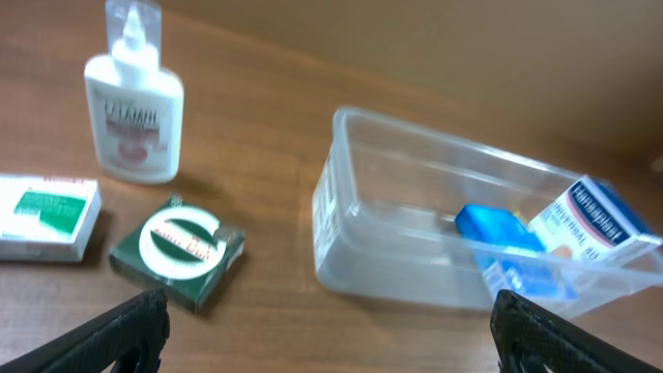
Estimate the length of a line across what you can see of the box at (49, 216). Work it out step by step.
Actual size: about 5.5 cm
Opposite edges: (48, 260), (51, 178)
Size in the image = sqrt((51 - 48)^2 + (260 - 178)^2) = 82 px
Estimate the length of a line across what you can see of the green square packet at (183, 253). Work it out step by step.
Actual size: about 6.6 cm
Opposite edges: (137, 228), (222, 274)
Size in the image = sqrt((222 - 137)^2 + (274 - 228)^2) = 97 px
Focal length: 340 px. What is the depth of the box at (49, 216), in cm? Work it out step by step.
Depth = focal length * actual size / size in the image = 340 * 5.5 / 82 = 22.8 cm
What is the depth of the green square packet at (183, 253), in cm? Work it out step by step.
Depth = focal length * actual size / size in the image = 340 * 6.6 / 97 = 23.1 cm
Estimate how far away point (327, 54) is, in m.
0.598
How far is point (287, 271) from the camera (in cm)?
27.5
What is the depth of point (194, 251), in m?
0.231
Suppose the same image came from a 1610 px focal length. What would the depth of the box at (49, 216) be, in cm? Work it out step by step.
Depth = focal length * actual size / size in the image = 1610 * 5.5 / 82 = 108.0 cm
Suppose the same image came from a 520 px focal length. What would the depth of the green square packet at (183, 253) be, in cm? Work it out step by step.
Depth = focal length * actual size / size in the image = 520 * 6.6 / 97 = 35.4 cm
